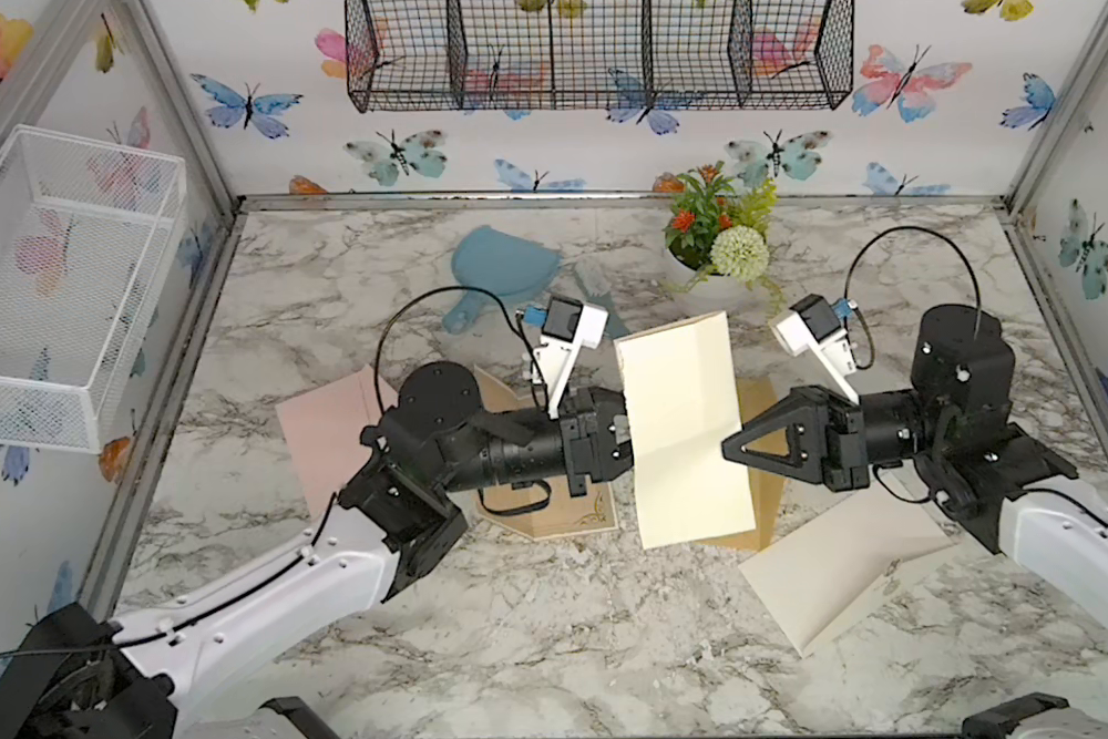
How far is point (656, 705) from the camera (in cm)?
81.1
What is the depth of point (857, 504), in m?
0.941
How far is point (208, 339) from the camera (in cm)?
108.8
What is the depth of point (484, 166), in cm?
124.2
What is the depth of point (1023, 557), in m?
0.579
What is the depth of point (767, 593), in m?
0.873
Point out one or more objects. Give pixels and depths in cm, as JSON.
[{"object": "teal plastic dustpan", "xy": [491, 263], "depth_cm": 116.6}, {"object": "white pot with artificial plant", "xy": [717, 237], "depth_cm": 98.0}]
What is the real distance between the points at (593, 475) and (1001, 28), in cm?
79.9
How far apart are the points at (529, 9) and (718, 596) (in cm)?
69.6
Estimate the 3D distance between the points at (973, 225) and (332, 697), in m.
1.031
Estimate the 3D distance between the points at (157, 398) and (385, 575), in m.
0.662
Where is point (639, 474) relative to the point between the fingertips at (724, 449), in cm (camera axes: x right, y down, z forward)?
-7.0, 1.7, -1.9
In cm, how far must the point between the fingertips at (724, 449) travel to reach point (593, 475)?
11.2
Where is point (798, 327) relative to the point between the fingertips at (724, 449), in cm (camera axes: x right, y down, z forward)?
5.5, -10.0, -2.0
